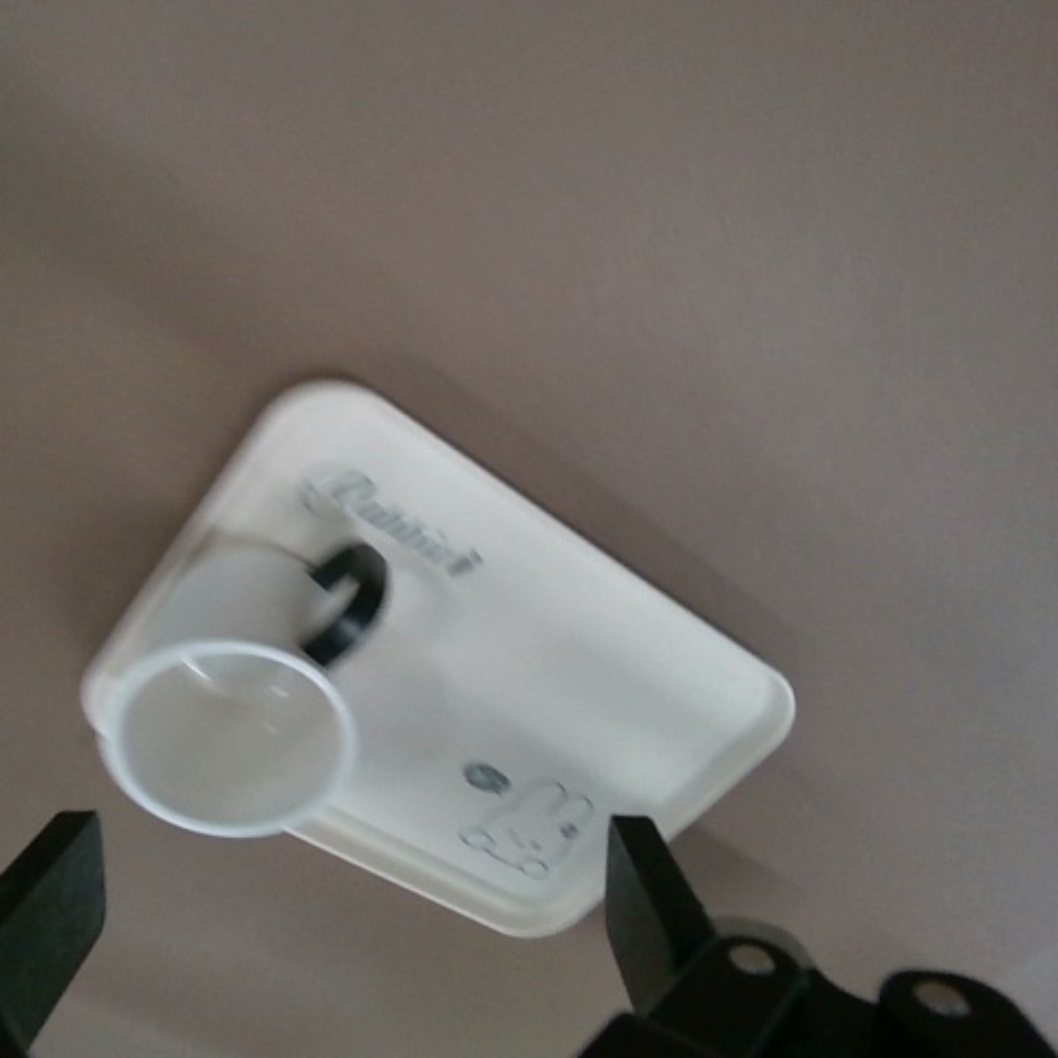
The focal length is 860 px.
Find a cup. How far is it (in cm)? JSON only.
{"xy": [228, 728], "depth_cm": 40.4}
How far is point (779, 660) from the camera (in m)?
0.43
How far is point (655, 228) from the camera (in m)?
0.33
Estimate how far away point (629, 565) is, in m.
0.40
